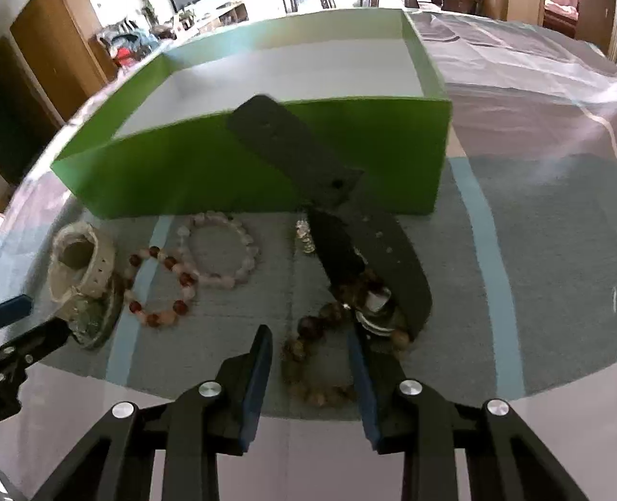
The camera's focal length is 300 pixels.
Q1. Please report the distance between the lens and the spot at pixel 100,302. Reply in plain English.
A1. I'd say 0.160 m.

Q2. Looking at this photo, what's the depth of the spot at pixel 97,88? Reply in plain English.
A2. Maybe 2.241 m.

Q3. How far off is the spot at pixel 292,22 from whoever took this picture? Reply in plain English.
A3. Close to 0.230 m.

Q4. Please tell me the depth of the spot at pixel 464,172 as seen from the camera. Reply in plain English.
A4. 0.171 m, roughly.

